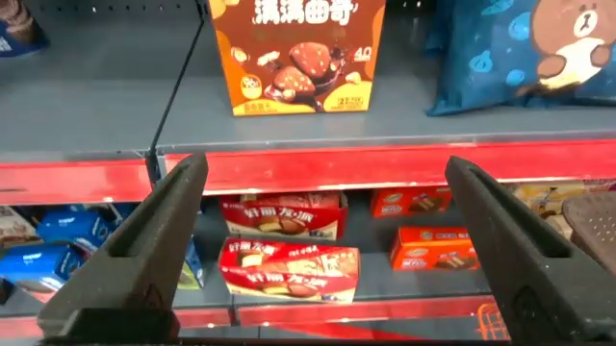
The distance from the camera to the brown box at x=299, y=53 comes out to 26.6 cm.
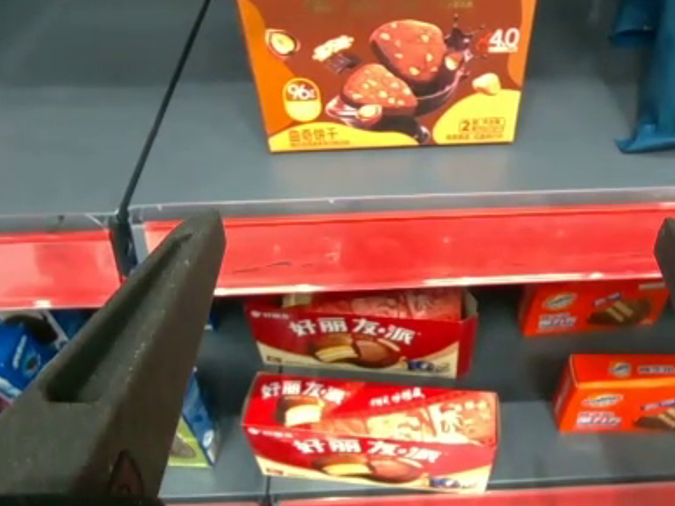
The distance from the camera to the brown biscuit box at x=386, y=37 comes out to 26.4 cm.
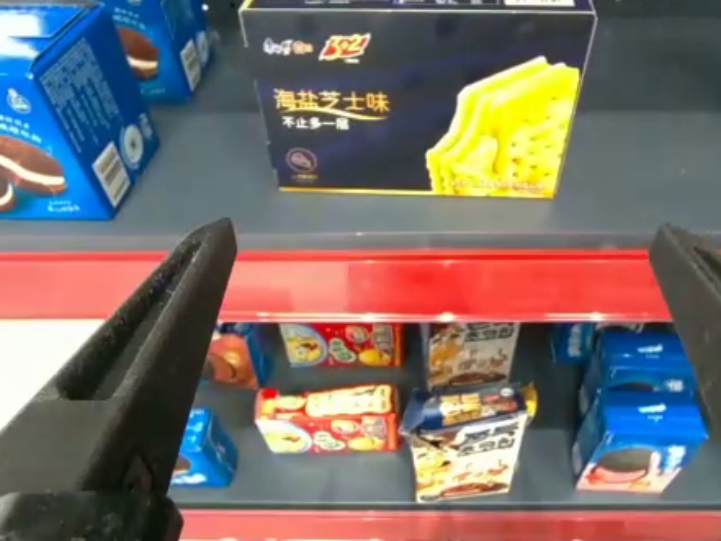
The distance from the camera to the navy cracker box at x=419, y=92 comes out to 27.1 cm.
